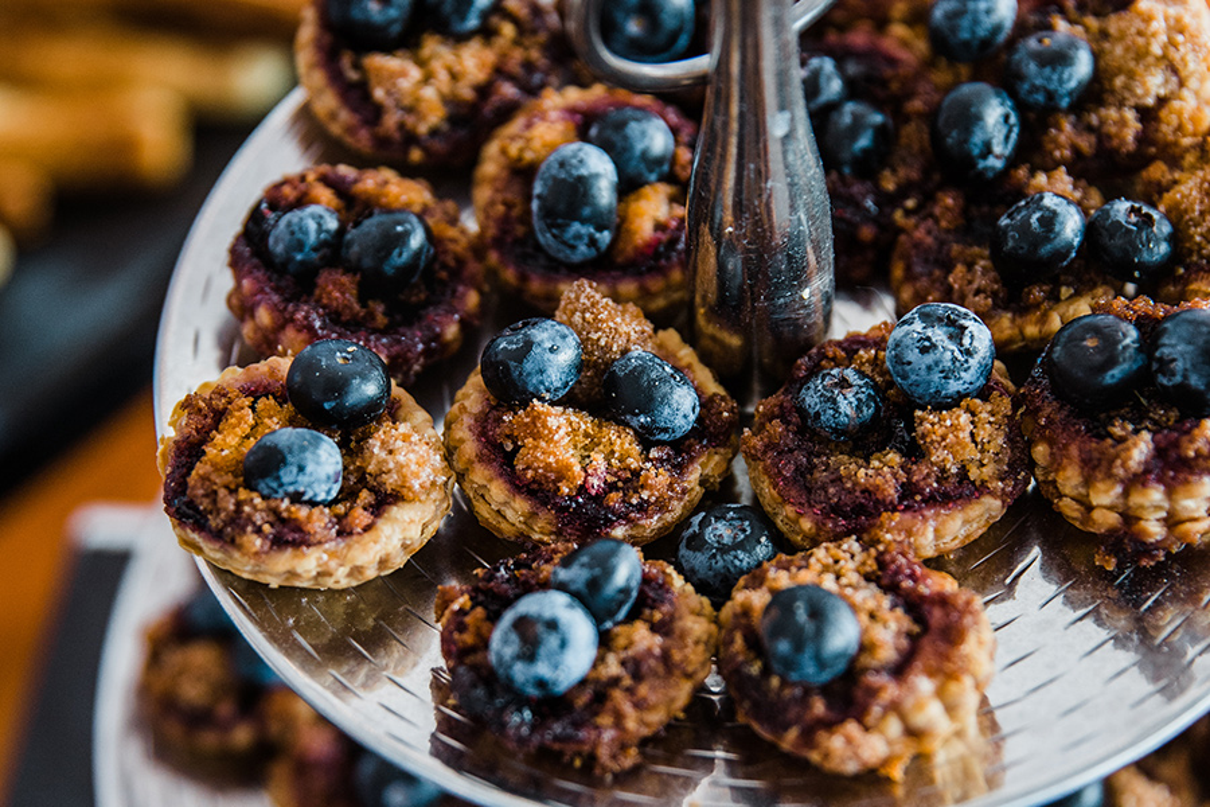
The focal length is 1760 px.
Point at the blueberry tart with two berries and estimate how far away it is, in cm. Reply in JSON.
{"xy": [304, 470], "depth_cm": 27.1}
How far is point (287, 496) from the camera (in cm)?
27.3
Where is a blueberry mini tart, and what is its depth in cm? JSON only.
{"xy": [890, 439], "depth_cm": 28.2}
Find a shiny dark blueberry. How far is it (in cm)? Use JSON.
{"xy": [576, 203], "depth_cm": 30.0}
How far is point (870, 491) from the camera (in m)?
0.274
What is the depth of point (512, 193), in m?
0.318
